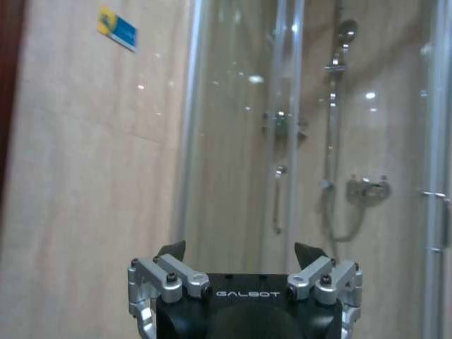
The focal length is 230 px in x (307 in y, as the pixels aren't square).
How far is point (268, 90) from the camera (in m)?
0.752
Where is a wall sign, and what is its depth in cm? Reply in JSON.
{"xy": [111, 25], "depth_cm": 71.4}
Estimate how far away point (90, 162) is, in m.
0.679
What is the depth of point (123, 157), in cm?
75.5
